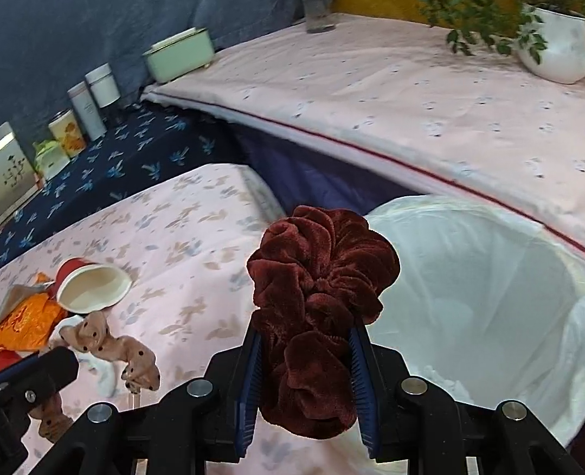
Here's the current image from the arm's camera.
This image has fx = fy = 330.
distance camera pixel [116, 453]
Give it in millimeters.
58 millimeters from the camera.
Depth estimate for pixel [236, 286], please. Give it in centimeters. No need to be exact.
It's roughly 30 centimeters from the lens.
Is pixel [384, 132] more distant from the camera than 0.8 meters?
No.
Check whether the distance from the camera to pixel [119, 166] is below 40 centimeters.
No.
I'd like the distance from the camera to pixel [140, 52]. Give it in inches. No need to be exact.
I'd say 34 inches.
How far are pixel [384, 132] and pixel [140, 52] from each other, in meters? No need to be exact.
Straight line: 0.90 meters.
